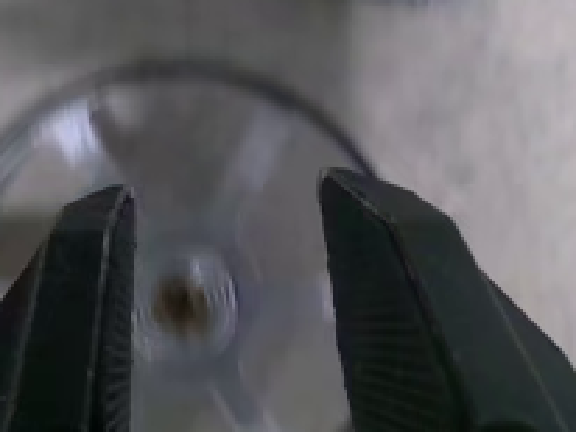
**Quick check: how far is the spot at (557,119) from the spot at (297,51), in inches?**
That's roughly 3.3 in.

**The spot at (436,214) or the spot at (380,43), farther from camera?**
The spot at (380,43) is more distant.

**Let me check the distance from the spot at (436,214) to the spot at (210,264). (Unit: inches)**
About 2.7 in.

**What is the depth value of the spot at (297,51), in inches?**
6.6 in.

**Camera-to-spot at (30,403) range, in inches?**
About 2.4 in from the camera.

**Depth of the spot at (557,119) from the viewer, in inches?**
Approximately 8.3 in.

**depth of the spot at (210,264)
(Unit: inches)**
5.7 in from the camera.

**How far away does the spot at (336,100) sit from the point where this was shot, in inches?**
Its depth is about 6.7 in.

